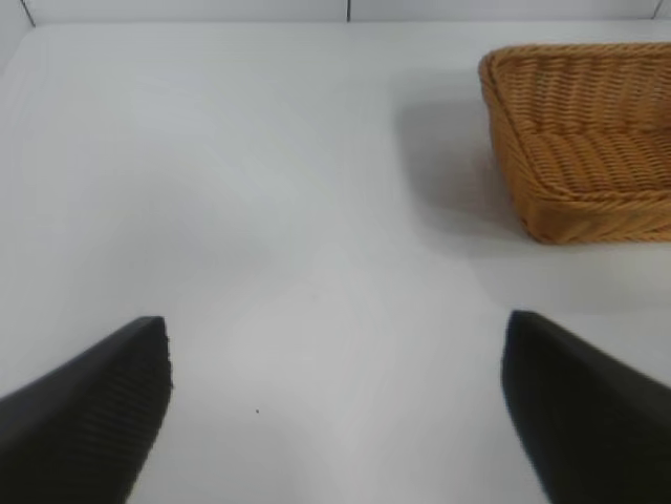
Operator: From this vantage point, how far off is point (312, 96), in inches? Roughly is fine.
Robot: Approximately 23 inches
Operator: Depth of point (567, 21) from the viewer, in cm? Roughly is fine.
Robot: Approximately 68 centimetres
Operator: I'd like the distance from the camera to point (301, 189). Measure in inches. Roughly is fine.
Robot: Approximately 19 inches
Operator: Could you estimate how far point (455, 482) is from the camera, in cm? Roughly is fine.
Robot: Approximately 33 centimetres
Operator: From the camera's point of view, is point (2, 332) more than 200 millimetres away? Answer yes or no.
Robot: Yes
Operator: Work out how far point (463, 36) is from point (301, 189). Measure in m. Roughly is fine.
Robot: Approximately 0.32 metres
